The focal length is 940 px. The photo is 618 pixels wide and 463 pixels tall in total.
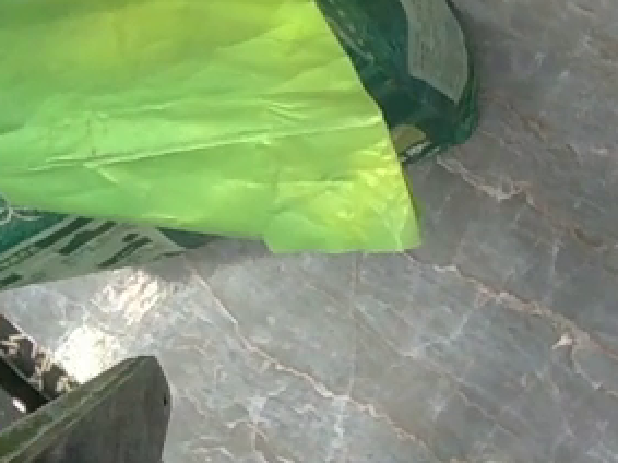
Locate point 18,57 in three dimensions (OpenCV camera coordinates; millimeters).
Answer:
(-69, -42, 243)

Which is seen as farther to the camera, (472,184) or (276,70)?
(472,184)

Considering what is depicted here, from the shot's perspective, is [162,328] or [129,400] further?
[162,328]

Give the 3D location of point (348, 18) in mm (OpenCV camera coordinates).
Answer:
(10, -50, 225)

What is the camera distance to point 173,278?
415 mm

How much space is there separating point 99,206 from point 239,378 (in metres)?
0.154

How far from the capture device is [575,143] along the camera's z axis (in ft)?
1.215

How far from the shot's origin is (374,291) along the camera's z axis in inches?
15.39

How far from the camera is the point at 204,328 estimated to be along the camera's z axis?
16.17 inches

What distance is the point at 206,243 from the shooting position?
1.345 feet

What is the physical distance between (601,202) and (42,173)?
0.696ft

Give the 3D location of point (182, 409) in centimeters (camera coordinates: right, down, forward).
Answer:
(-5.3, 7.7, 41.3)

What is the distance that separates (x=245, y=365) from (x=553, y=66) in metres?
0.179

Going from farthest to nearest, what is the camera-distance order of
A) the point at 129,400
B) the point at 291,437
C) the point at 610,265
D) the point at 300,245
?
the point at 291,437, the point at 610,265, the point at 300,245, the point at 129,400

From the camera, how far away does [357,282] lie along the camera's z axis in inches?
15.48

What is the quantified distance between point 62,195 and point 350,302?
152mm

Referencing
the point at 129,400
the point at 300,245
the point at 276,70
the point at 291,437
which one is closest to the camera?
the point at 129,400

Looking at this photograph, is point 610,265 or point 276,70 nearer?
point 276,70

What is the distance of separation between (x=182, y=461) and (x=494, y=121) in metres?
0.196

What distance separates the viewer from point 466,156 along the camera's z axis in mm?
382

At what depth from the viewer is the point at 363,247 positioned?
244 millimetres

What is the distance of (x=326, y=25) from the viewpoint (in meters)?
0.208

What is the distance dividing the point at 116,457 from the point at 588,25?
299mm
